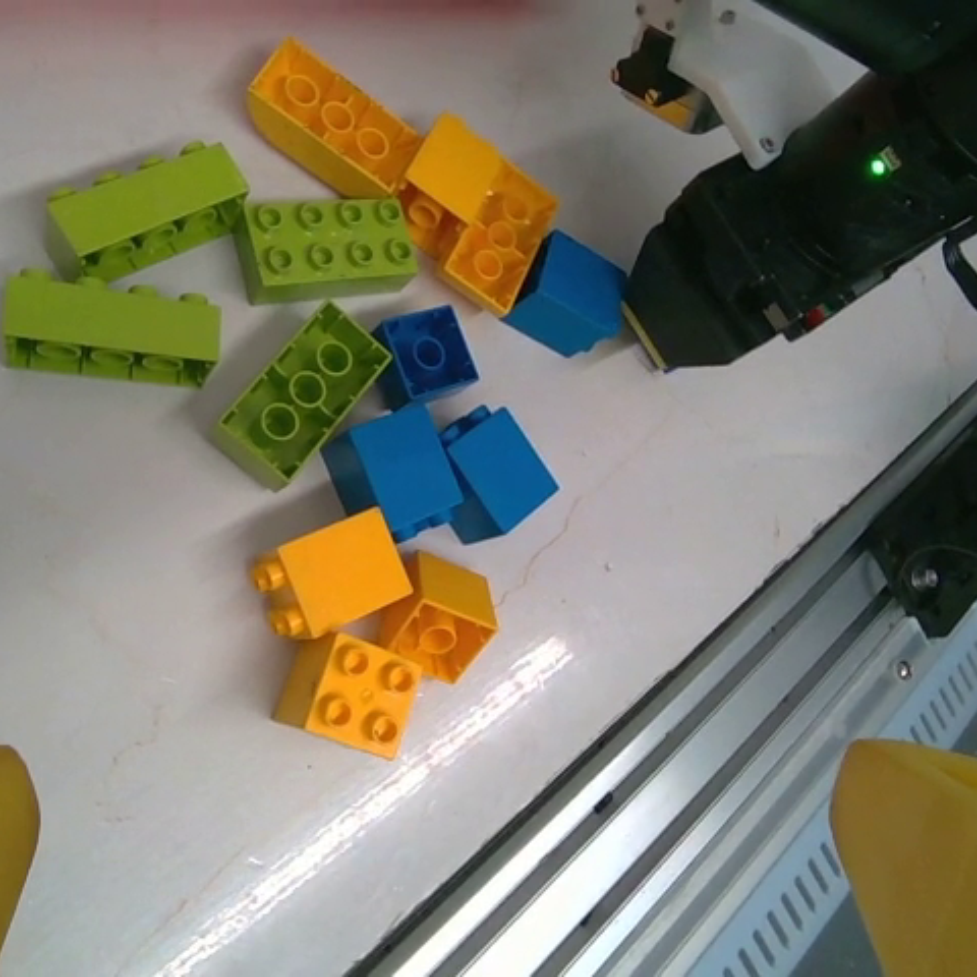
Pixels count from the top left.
If the long green lego at [288, 412] were pushed sideways toward the image's middle, would it go right or left?

right

If I exchange the positions of the small blue brick at [568, 304] and the green brick at [306, 249], which way does the small blue brick at [568, 304] travel in this photo, right or left?

left

In a y-up frame laid over the photo, is the y component of the offset vector from the green brick at [306, 249] toward the long green lego at [288, 412] negative or positive?

negative

When the gripper slides sideways to push the small blue brick at [568, 304], which side of the gripper leads, right or left, from the camera's view?

right

